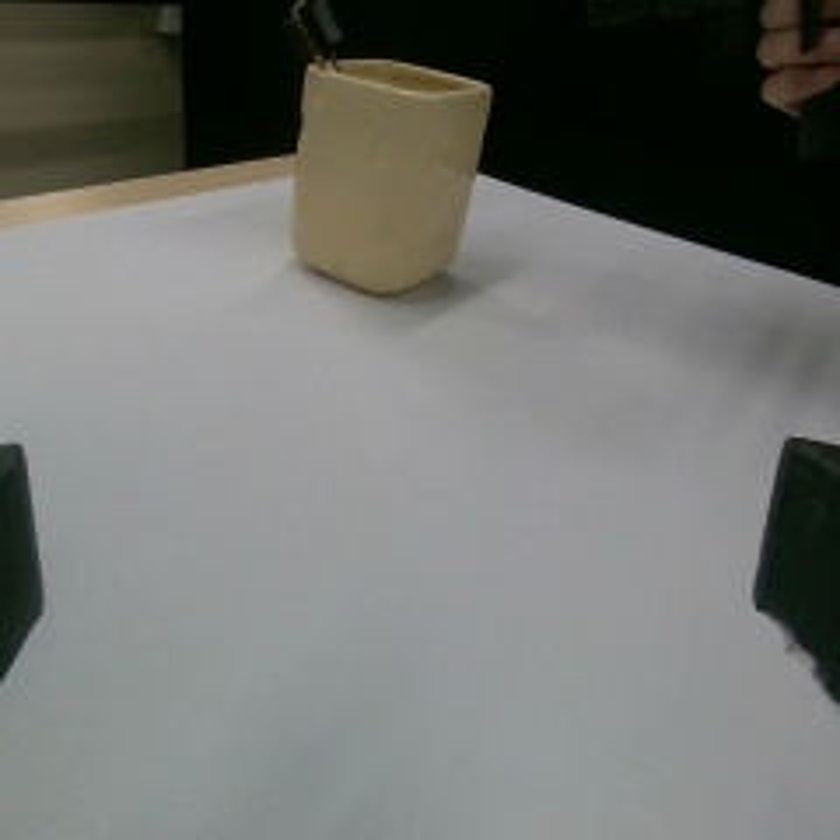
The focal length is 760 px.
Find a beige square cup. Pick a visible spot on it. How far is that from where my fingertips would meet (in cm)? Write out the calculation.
Where the fingertips would meet: at (392, 464), depth ≈ 11.2 cm
Beige square cup: at (390, 113), depth ≈ 37.1 cm
Ahead = object depth - fingertip depth = 37.1 - 11.2 = 25.9 cm
Right of the fingertips ≈ 2.4 cm
Down from the fingertips ≈ -15.7 cm
Distance = √(ahead² + right² + down²) = √(25.9² + 2.4² + (-15.7)²) = 30.4 cm
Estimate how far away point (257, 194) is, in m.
0.559
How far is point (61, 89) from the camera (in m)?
1.544
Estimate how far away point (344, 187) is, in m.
0.399
